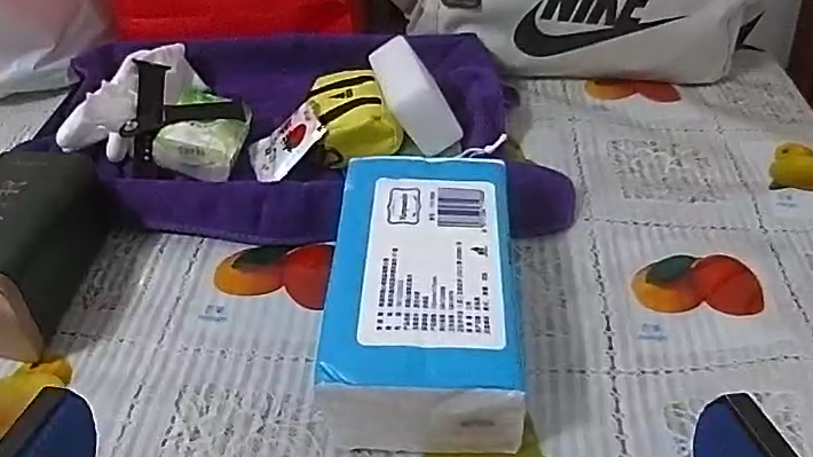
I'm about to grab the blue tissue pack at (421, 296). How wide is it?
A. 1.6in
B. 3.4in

B

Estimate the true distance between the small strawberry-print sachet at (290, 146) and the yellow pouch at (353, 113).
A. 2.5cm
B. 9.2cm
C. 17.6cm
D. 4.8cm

D

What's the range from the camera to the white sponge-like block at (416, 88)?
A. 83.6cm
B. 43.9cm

B

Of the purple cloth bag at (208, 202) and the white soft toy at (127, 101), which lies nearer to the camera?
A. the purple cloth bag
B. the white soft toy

A

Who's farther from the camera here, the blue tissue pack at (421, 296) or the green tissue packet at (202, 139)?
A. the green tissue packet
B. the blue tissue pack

A

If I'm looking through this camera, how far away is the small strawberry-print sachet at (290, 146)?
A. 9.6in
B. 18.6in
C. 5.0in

B

